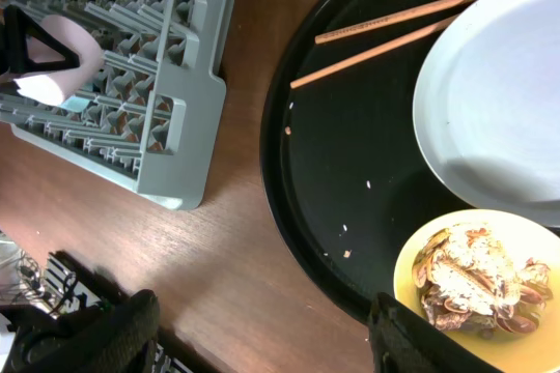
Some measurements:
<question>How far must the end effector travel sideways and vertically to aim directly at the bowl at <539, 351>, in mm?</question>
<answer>Right: 195 mm, down: 133 mm.</answer>
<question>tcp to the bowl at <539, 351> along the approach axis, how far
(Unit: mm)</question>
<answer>Approx. 95 mm.</answer>
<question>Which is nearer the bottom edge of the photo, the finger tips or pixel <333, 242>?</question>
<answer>The finger tips.</answer>
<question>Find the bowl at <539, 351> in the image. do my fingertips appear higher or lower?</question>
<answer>Higher.</answer>
